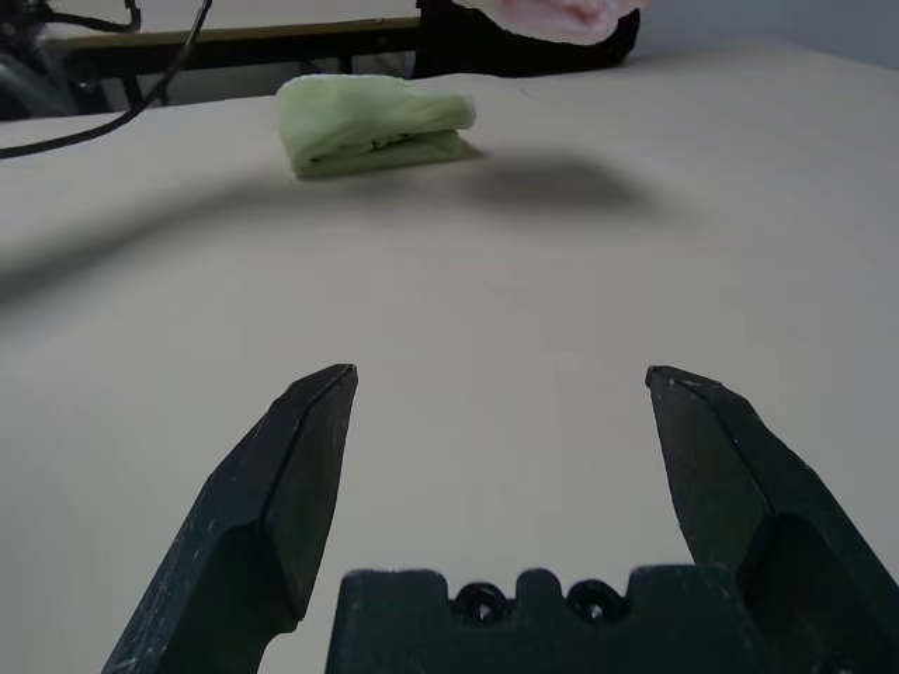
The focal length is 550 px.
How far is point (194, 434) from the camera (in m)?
0.24
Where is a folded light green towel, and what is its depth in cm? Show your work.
Position in the image: (375, 125)
Edges: (279, 131), (474, 107)
Apparent size = sqrt((474 - 279)^2 + (131 - 107)^2) = 196 px
Physical size ≈ 18.4 cm
Depth = focal length * physical size / apparent size = 550 * 18.4 / 196 = 51.6 cm
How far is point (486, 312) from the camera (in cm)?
31.9
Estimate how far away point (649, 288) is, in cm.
35.2
